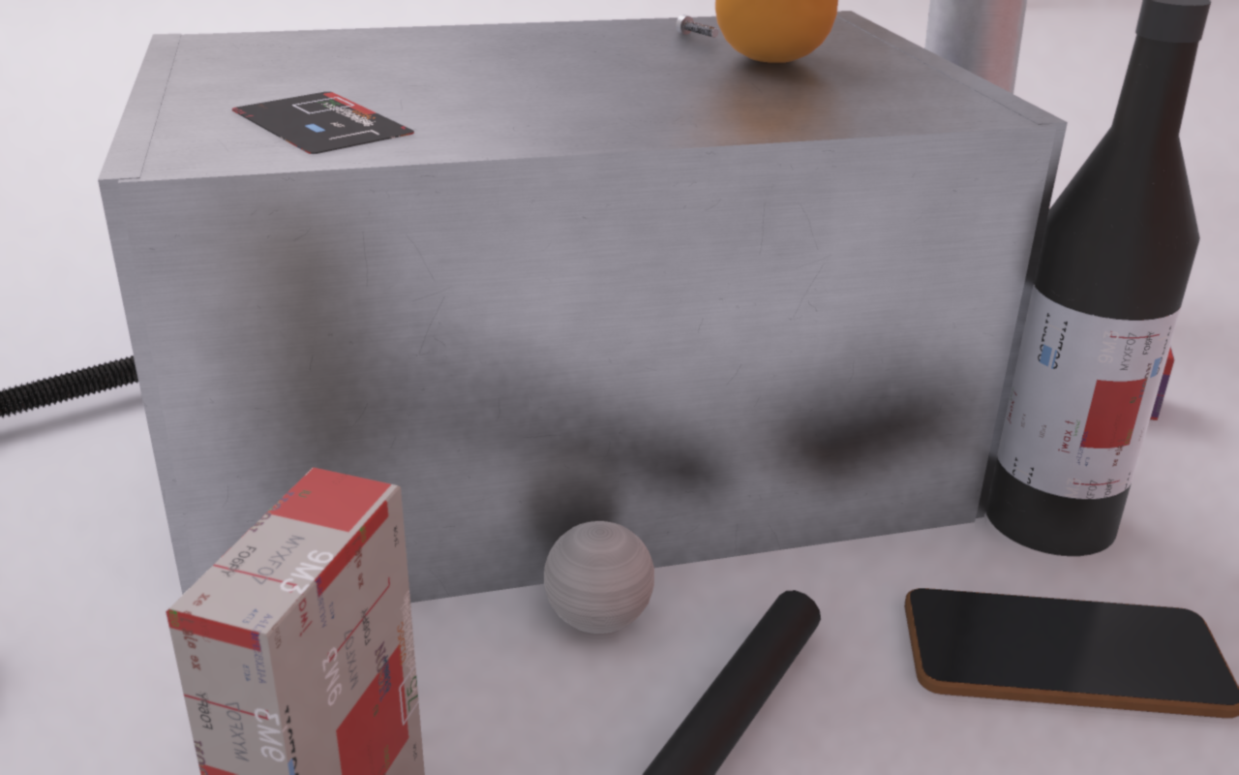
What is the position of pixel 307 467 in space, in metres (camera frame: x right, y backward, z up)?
(-0.151, -0.572, -0.039)

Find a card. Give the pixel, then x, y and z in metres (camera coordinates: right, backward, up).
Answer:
[321,122], at (-0.141, -0.561, 0.126)

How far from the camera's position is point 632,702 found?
567mm

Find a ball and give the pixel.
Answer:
[599, 576]

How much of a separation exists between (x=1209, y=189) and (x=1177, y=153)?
2.405 feet

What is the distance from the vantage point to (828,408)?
0.634m

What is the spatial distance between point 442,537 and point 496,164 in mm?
201

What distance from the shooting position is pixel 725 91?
62.6cm

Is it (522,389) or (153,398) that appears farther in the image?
(522,389)

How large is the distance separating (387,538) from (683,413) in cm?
22.1

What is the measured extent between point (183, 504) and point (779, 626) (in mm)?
294

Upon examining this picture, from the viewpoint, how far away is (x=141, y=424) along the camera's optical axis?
778 mm

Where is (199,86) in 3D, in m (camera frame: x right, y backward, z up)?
(-0.218, -0.613, 0.156)

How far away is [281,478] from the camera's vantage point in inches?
22.50

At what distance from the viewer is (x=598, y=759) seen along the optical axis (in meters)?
0.536

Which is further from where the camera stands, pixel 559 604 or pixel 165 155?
pixel 559 604

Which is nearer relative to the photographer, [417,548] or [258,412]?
[258,412]

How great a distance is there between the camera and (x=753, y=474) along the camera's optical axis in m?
0.643

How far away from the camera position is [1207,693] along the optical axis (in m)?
0.569
